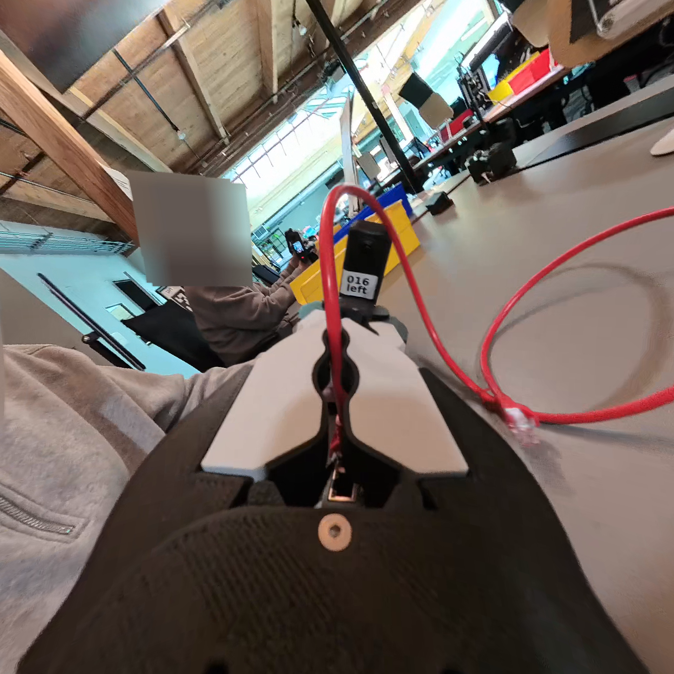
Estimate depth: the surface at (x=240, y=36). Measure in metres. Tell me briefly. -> Maybe 3.86 m.
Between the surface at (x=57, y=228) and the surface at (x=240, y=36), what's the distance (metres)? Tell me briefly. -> Around 3.80 m.
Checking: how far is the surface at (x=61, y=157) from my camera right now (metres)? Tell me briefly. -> About 1.55 m from the camera.
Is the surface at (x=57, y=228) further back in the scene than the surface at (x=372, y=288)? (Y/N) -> Y
